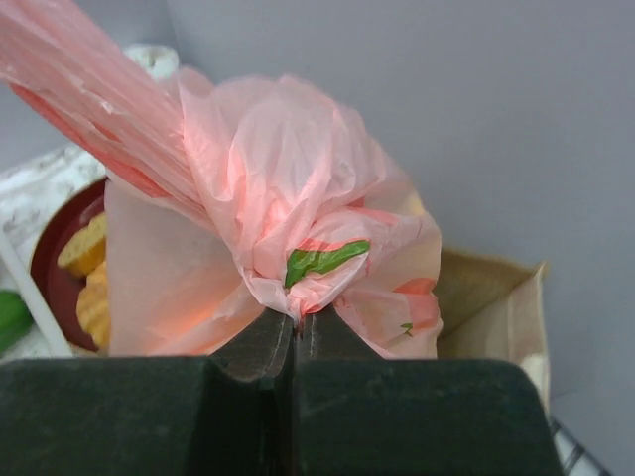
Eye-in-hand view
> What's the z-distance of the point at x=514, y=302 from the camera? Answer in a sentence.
The point at x=514, y=302 sits 25.6 cm from the camera.
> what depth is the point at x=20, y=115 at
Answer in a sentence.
The depth of the point at x=20, y=115 is 56.3 cm.
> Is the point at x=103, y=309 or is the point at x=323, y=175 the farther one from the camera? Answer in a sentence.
Out of the point at x=103, y=309 and the point at x=323, y=175, the one further from the camera is the point at x=103, y=309.
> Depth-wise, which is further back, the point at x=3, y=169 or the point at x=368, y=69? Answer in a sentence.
Comparing the point at x=368, y=69 and the point at x=3, y=169, the more distant object is the point at x=3, y=169.
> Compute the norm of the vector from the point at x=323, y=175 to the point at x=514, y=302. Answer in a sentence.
The segment joining the point at x=323, y=175 and the point at x=514, y=302 has a length of 19.1 cm.
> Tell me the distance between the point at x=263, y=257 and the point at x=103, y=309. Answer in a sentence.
The distance of the point at x=263, y=257 from the point at x=103, y=309 is about 39.5 cm.
